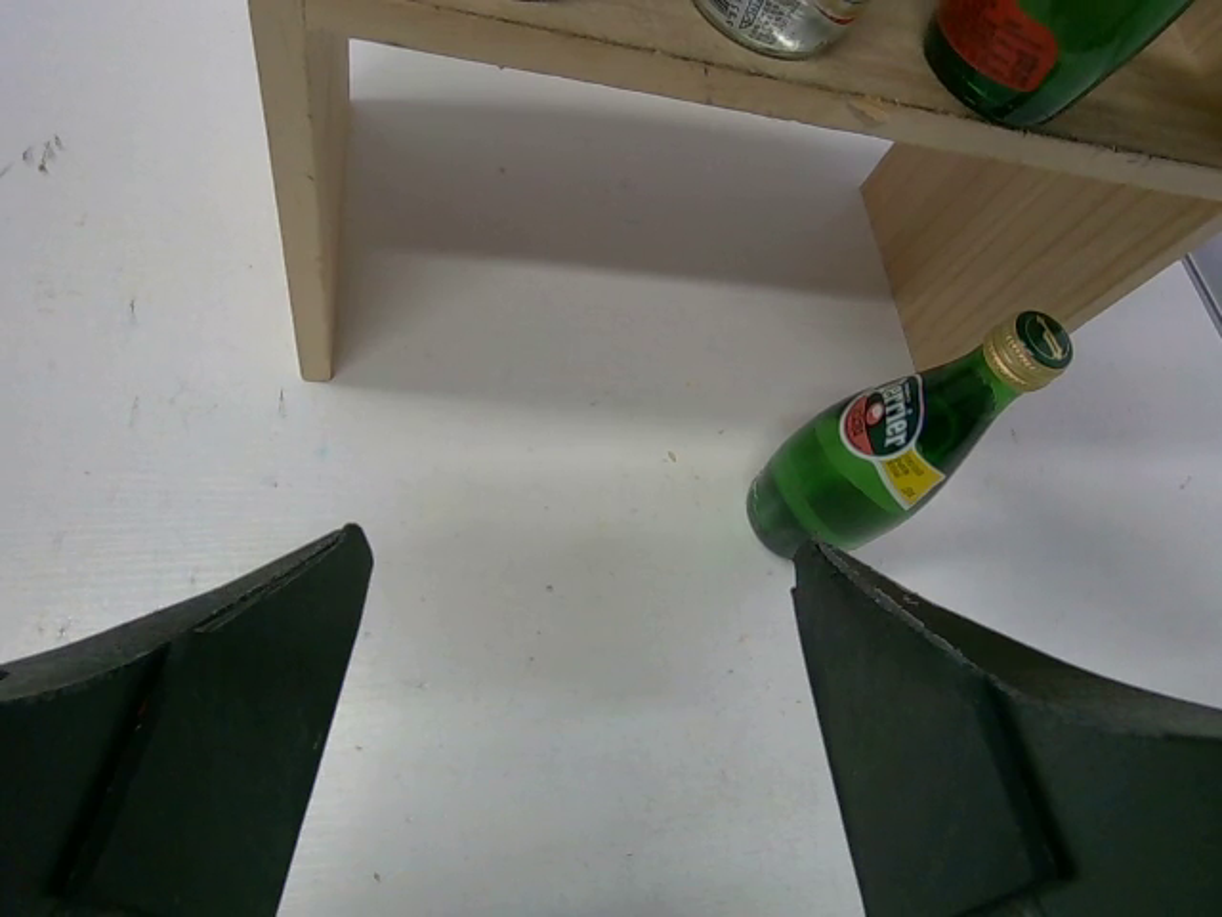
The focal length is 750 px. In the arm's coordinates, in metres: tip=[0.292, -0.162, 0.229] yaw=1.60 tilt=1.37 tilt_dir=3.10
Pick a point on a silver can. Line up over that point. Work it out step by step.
Silver can: pixel (791, 29)
Where the gripper would land: (447, 714)
Gap right in the image ≈ 0.059 m
Gap up in the image ≈ 0.173 m
Image right, in the arm's axes = (cos(yaw), sin(yaw)) = (cos(1.60), sin(1.60)) = (-0.029, 1.000)
Image up, in the arm's axes = (-sin(yaw), cos(yaw)) = (-1.000, -0.029)
Move = gap right × image right + gap up × image up = 0.059 × (-0.029, 1.000) + 0.173 × (-1.000, -0.029) = (-0.175, 0.054) m
Target = tip + move = (0.292, -0.162) + (-0.175, 0.054) = (0.117, -0.108) m
Distance to move = √((-0.175)² + 0.054²) = 0.183 m
Lined up already (within 0.02 m)? 0.183 ≥ 0.02, so no
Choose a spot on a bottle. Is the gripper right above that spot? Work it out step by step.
Bottle: pixel (867, 463)
Where the gripper would land: (447, 714)
Gap right in the image ≈ 0.159 m
Gap up in the image ≈ 0.098 m
Image right, in the arm's axes = (cos(yaw), sin(yaw)) = (cos(1.60), sin(1.60)) = (-0.029, 1.000)
Image up, in the arm's axes = (-sin(yaw), cos(yaw)) = (-1.000, -0.029)
Move = gap right × image right + gap up × image up = 0.159 × (-0.029, 1.000) + 0.098 × (-1.000, -0.029) = (-0.103, 0.156) m
Target = tip + move = (0.292, -0.162) + (-0.103, 0.156) = (0.189, -0.006) m
Distance to move = √((-0.103)² + 0.156²) = 0.187 m
Lined up (within 0.02 m)? 0.187 ≥ 0.02, so no
